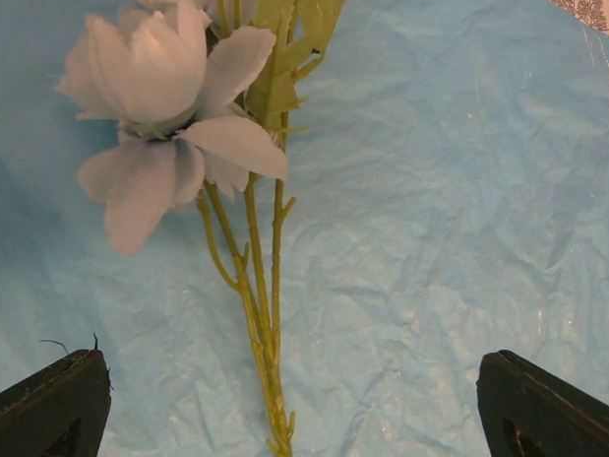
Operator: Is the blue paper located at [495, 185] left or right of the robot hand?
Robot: right
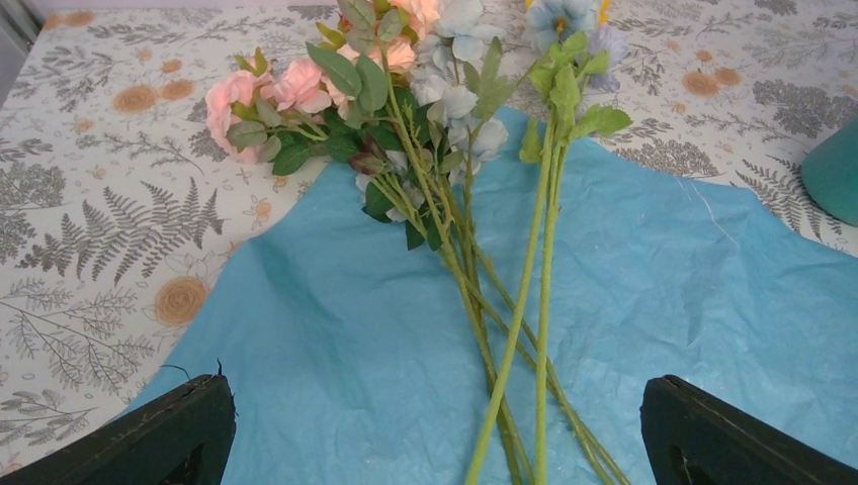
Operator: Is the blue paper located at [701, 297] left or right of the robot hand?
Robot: right
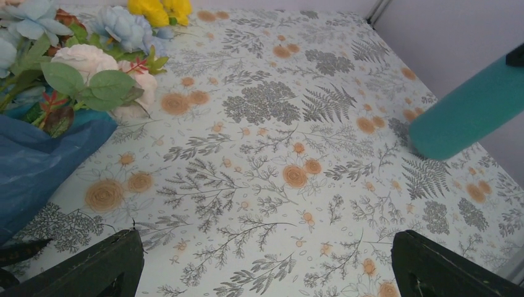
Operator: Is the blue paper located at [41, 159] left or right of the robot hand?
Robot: left
